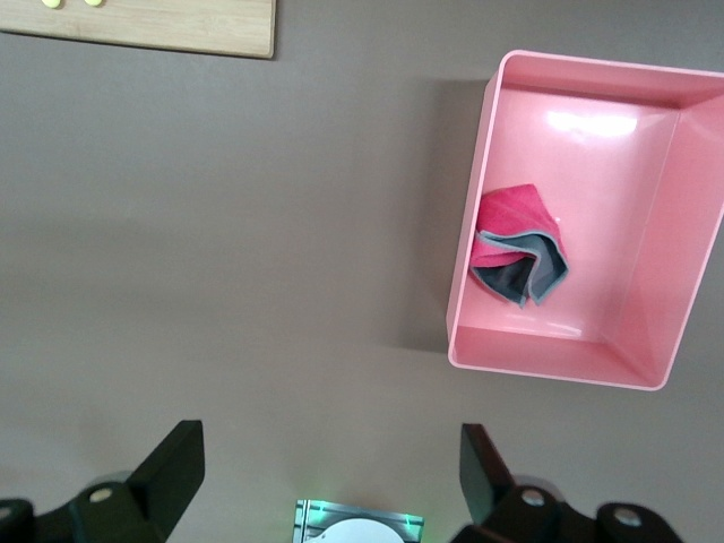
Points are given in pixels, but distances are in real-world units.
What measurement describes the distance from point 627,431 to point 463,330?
279mm

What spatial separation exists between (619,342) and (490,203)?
25.1 centimetres

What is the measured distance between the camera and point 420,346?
582mm

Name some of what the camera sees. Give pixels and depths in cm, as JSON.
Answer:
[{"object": "bin floor", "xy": [588, 123], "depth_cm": 50.0}]

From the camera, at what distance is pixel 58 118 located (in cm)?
52.8

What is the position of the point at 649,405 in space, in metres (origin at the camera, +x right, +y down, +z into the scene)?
(0.385, 0.179, 0.586)

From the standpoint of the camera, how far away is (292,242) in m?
0.554

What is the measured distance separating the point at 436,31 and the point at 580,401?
503 mm

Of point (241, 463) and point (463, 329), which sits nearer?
point (463, 329)

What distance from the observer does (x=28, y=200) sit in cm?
55.7

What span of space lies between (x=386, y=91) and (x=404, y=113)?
0.033 meters

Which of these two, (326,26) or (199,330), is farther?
(199,330)

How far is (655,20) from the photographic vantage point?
469 millimetres

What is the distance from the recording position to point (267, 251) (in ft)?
1.833

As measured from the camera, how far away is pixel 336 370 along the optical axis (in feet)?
1.958

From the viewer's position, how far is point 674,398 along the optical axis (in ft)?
1.906

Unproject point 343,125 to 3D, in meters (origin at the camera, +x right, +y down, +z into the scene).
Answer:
(-0.025, -0.174, 0.514)

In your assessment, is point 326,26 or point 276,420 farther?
point 276,420
